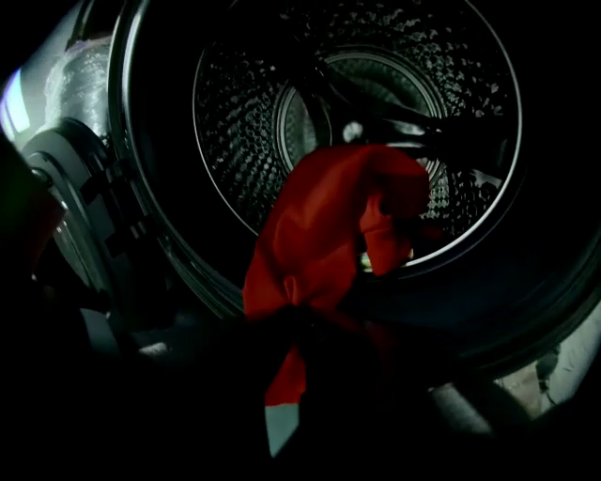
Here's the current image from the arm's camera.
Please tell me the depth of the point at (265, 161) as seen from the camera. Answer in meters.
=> 0.392
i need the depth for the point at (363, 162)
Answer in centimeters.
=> 10.4
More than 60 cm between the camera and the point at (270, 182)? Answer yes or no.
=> No.
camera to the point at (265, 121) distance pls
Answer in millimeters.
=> 349
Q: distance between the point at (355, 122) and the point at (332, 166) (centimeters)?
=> 39.7
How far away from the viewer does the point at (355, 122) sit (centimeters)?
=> 34.6
